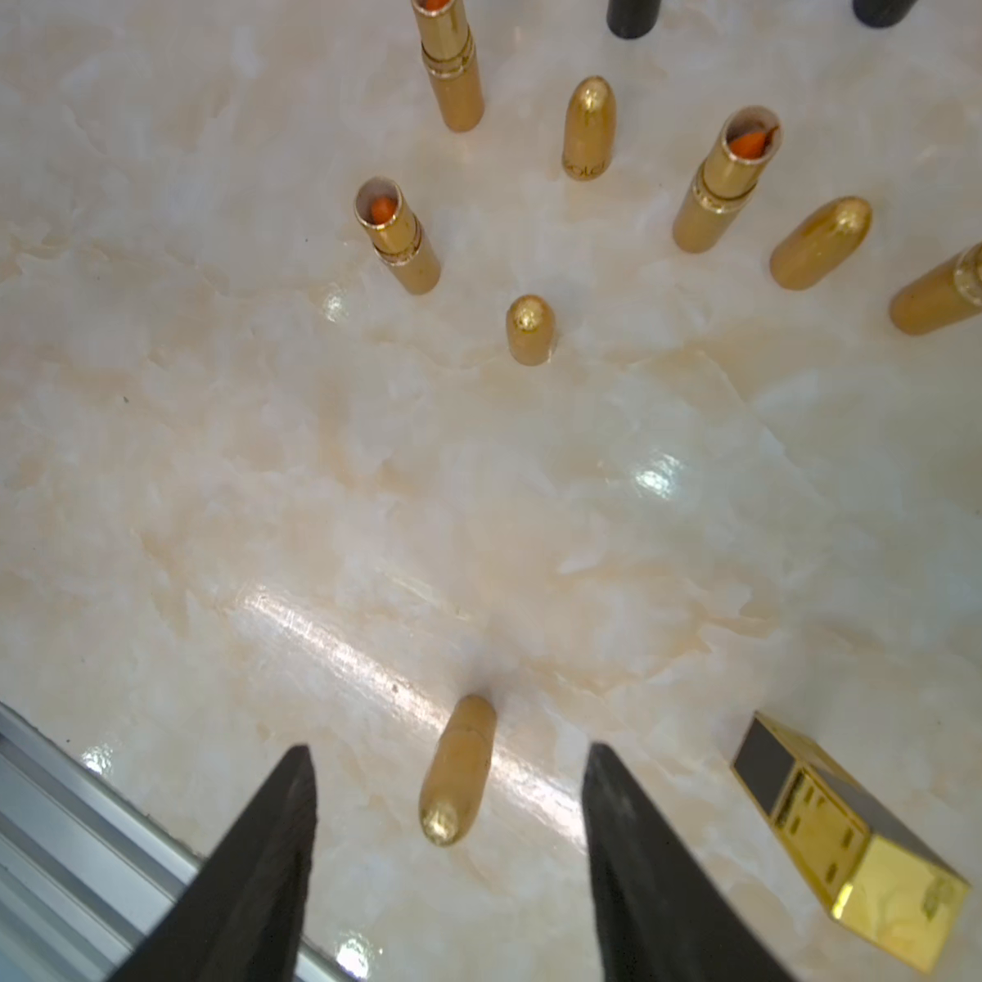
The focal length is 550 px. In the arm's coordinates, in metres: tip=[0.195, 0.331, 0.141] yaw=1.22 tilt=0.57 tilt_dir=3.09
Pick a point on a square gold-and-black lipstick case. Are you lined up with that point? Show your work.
Square gold-and-black lipstick case: pixel (836, 833)
Spot straight below the gripper: (510, 635)
Gap right in the image: about 0.091 m
Gap up in the image: about -0.033 m
Image right, in the arm's axes = (cos(yaw), sin(yaw)) = (cos(1.22), sin(1.22)) = (0.344, 0.939)
Image up, in the arm's axes = (-sin(yaw), cos(yaw)) = (-0.939, 0.344)
Move = gap right * image right + gap up * image up = 0.091 * (0.344, 0.939) + (-0.033) * (-0.939, 0.344) = (0.062, 0.074) m
Target = tip + move = (0.195, 0.331) + (0.062, 0.074) = (0.257, 0.405) m
Distance to move = sqrt(0.062^2 + 0.074^2) = 0.097 m
Lined up (within 0.02 m)? 0.097 >= 0.02, so no
